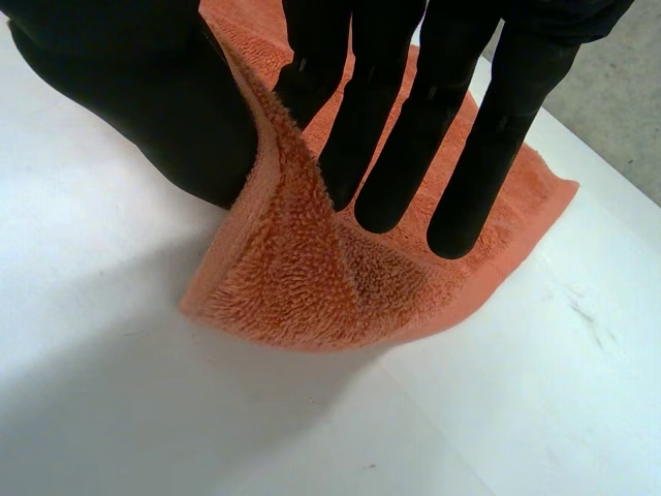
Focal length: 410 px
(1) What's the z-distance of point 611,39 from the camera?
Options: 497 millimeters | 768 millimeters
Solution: 497 millimeters
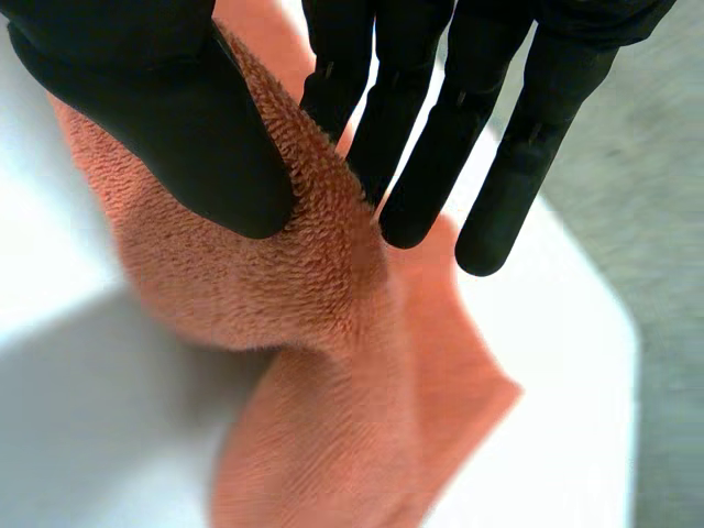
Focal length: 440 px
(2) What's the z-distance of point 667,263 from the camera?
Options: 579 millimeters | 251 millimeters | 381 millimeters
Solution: 579 millimeters
